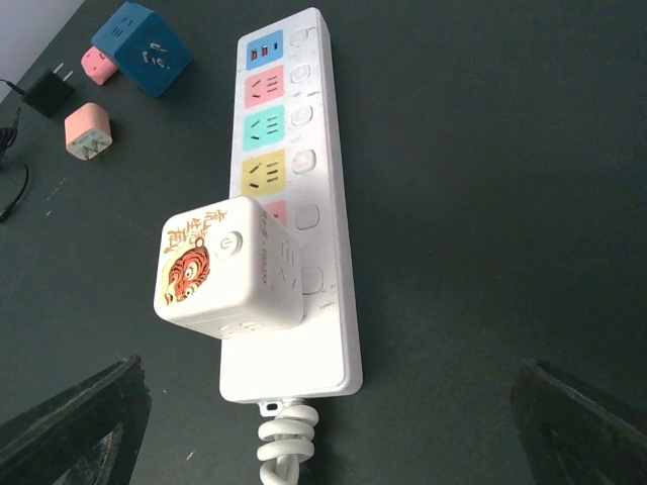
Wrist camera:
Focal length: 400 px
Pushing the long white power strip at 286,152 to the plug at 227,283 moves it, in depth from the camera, closer
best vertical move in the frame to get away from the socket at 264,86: down
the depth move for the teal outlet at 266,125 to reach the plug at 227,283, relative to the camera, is closer
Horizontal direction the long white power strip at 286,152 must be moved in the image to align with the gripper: right.
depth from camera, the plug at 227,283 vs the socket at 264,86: closer
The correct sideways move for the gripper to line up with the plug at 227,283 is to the left.
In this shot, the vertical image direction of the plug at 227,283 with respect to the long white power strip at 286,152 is down.
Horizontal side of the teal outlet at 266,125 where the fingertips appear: right
